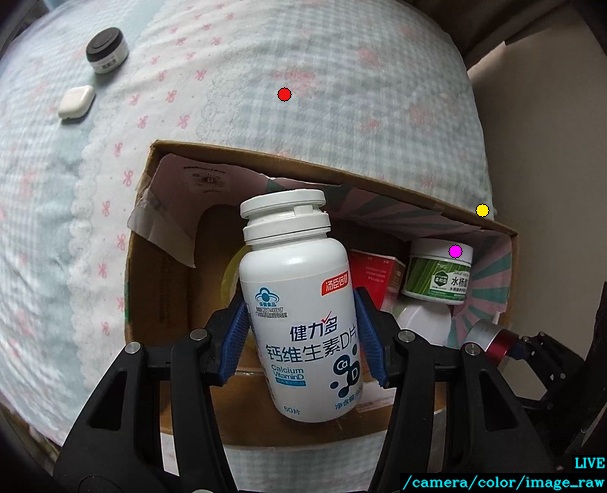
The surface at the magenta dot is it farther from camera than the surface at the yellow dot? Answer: No
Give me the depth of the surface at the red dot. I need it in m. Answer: 0.226 m
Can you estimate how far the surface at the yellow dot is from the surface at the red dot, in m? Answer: 0.352 m
